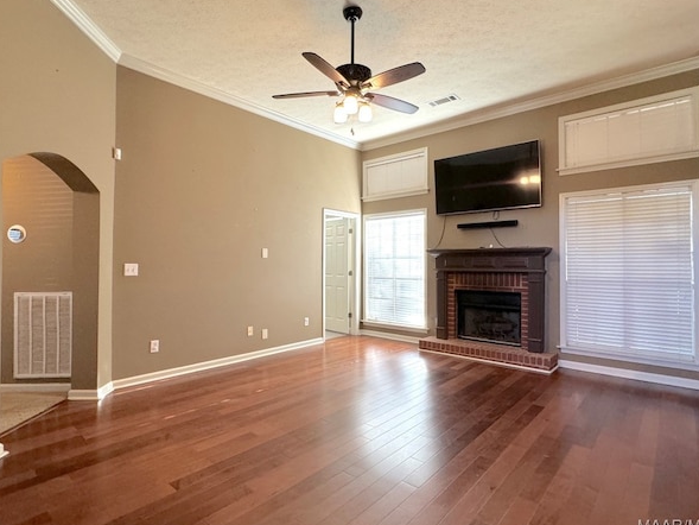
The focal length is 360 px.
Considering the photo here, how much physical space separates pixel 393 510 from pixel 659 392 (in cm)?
338

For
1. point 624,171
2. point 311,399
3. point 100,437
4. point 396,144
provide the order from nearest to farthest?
point 100,437 → point 311,399 → point 624,171 → point 396,144

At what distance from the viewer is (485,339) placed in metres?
5.19

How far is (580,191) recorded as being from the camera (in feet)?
14.4

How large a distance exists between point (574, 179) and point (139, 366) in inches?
214

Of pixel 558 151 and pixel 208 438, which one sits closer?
pixel 208 438

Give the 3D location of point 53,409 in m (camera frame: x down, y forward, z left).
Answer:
(1.27, 3.11, 2.58)

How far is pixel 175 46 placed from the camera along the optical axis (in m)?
3.43

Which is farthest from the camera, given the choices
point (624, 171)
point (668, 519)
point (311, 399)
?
point (624, 171)

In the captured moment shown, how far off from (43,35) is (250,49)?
1618 millimetres

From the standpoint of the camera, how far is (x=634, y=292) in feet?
13.2

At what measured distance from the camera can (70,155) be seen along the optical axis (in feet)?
9.62

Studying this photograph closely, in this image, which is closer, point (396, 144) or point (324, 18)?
point (324, 18)

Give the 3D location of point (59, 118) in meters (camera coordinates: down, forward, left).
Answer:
(-1.16, 2.83, 2.32)

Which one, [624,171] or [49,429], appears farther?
[624,171]

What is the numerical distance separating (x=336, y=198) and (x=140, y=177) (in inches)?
120

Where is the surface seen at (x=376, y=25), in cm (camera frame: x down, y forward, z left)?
(-208, 312, -24)

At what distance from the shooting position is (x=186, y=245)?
4.15 meters

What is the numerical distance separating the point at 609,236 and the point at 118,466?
201 inches

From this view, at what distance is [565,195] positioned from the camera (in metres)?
4.49

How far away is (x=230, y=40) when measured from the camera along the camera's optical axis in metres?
3.33

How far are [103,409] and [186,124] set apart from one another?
3.07 meters

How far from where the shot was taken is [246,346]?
476 centimetres
